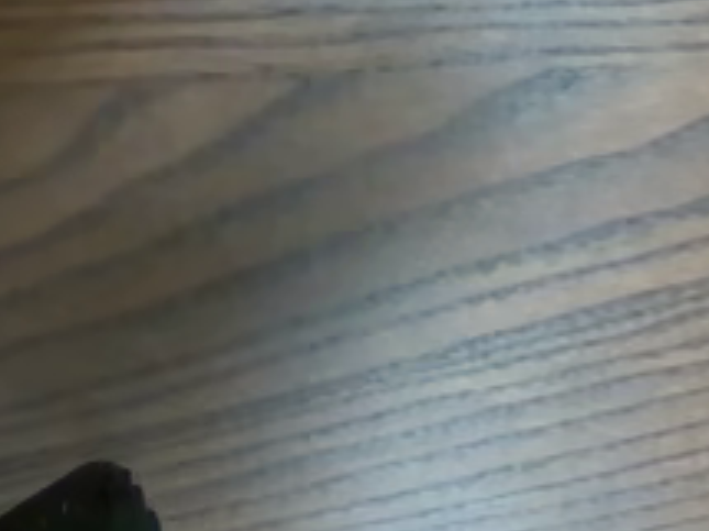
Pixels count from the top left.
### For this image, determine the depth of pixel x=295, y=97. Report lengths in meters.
0.211 m

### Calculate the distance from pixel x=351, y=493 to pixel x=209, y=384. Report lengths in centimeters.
4.0 cm

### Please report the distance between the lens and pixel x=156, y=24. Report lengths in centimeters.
20.4 cm

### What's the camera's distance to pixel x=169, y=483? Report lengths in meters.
0.239 m

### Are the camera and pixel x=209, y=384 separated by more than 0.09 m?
Yes

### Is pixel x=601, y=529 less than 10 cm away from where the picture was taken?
No

